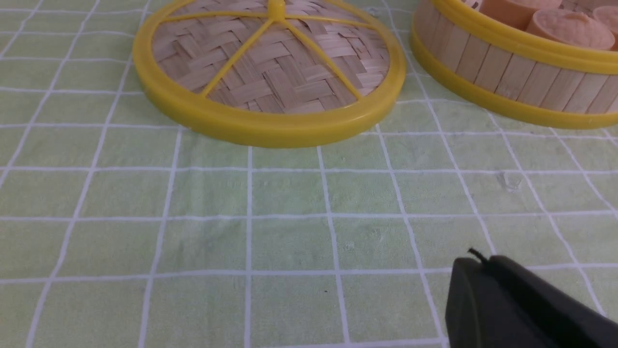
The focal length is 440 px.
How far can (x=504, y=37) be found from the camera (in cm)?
32.2

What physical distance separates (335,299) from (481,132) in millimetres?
191

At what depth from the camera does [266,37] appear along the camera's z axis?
0.334 metres

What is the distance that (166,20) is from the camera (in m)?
0.358

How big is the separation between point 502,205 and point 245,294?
0.579 feet

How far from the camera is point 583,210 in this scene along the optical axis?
0.292 m

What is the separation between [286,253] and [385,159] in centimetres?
10.6

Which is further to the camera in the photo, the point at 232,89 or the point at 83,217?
the point at 232,89

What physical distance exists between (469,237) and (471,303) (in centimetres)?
18.2

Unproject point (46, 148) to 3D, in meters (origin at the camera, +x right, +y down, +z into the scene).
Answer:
(-0.166, -0.020, 0.276)

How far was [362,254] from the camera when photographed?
247 mm

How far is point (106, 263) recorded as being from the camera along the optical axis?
8.84 inches

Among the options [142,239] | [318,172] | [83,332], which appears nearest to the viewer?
[83,332]

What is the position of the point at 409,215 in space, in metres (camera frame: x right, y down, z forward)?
(0.061, 0.023, 0.272)

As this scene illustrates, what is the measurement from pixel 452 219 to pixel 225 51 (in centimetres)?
19.9

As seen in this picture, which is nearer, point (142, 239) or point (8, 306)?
point (8, 306)

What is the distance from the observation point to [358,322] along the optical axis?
0.717 ft

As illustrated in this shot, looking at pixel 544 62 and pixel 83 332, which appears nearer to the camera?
pixel 83 332

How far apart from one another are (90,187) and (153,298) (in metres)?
0.087

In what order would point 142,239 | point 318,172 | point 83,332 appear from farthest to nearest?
point 318,172 → point 142,239 → point 83,332

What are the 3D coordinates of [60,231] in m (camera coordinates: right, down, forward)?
(-0.134, 0.028, 0.235)

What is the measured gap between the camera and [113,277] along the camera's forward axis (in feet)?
0.720

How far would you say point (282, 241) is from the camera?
0.809 ft
